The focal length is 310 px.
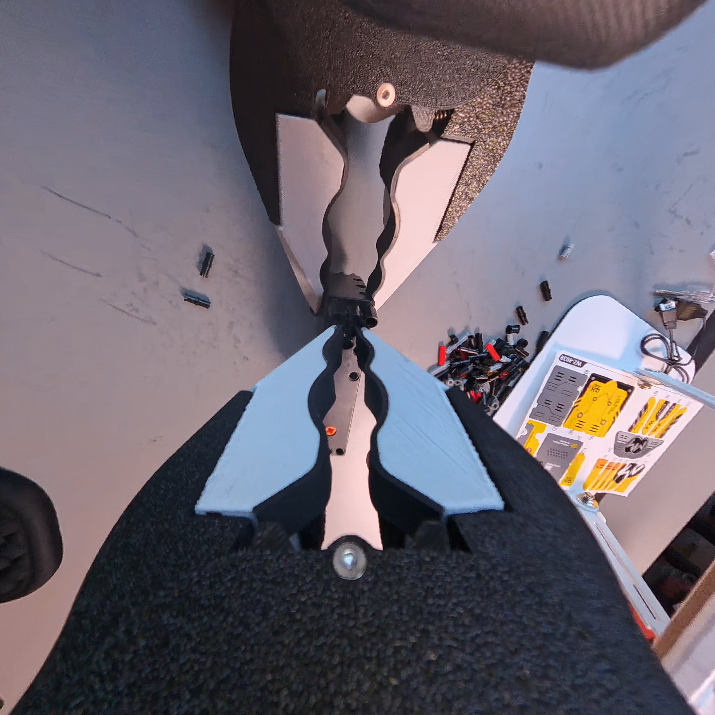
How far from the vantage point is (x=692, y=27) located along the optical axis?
20.8cm

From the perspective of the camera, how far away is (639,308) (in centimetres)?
27.4

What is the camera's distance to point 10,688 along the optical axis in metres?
0.297

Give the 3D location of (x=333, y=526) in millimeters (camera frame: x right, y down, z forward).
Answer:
(-24, 164, 299)

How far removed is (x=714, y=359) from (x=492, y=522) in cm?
40.2

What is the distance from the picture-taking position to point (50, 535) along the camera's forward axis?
24.2cm

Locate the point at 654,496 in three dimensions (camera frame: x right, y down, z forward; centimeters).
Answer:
(34.2, 16.1, 36.4)

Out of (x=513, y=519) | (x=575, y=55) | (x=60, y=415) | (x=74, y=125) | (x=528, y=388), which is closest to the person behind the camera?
(x=575, y=55)

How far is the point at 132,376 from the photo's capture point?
22.1 cm

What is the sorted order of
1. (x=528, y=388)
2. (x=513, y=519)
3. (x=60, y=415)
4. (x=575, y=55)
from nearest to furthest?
(x=575, y=55) < (x=513, y=519) < (x=60, y=415) < (x=528, y=388)

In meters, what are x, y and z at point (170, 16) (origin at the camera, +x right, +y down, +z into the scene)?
(-0.099, -0.179, 0.164)

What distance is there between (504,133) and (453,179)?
0.021 m

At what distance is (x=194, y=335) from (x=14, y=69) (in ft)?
0.520

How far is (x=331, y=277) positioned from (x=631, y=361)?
28.7 cm

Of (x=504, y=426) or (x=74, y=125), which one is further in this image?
(x=504, y=426)

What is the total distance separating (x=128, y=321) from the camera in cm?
20.9

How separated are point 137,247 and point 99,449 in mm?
156

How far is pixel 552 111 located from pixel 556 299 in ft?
0.425

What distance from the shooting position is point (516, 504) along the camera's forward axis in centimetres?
6.5

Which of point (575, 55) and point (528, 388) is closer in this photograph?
point (575, 55)

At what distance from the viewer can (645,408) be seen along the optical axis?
0.298 meters

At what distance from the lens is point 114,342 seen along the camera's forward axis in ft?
0.695
